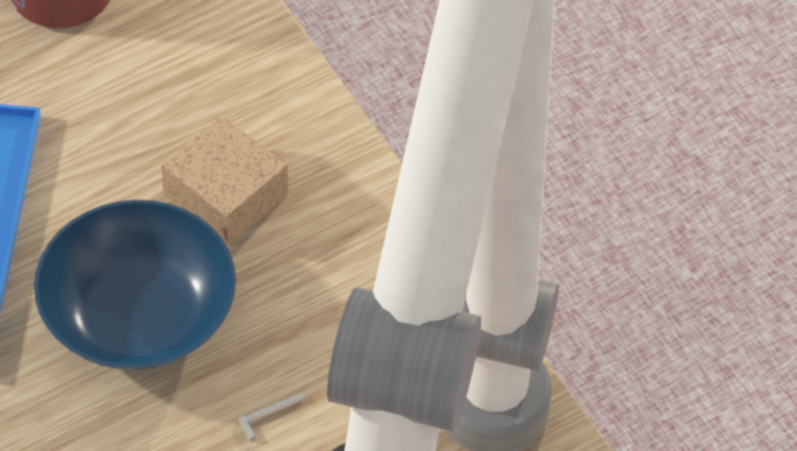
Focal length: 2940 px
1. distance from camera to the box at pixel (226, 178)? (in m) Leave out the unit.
2.12
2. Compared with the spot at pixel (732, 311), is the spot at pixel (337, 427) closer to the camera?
yes
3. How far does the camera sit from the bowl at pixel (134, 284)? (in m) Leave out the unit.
2.11
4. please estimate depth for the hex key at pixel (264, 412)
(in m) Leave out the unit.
2.05
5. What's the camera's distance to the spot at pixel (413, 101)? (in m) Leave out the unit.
2.98
